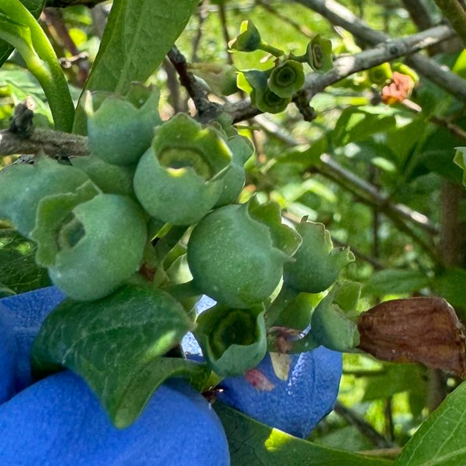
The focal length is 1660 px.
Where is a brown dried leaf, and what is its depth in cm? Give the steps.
Position in the image: (415, 334)
Edges: (359, 321), (465, 345)
Span in the image = √((465 − 359)² + (345 − 321)²) = 109 px
Real span ≈ 1.3 cm
Distance = focal length × real span / span in the image = 1660 × 1.3 / 109 = 19.8 cm
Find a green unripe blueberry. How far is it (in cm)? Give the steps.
Position in the image: (240, 253)
Edges: (195, 283), (283, 224)
Span in the image = √((283 − 195)² + (283 − 224)²) = 106 px
Real span ≈ 1.1 cm
Distance = focal length × real span / span in the image = 1660 × 1.1 / 106 = 17.2 cm
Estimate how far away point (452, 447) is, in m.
0.196
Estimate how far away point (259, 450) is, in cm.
19.1
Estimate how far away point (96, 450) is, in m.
0.167
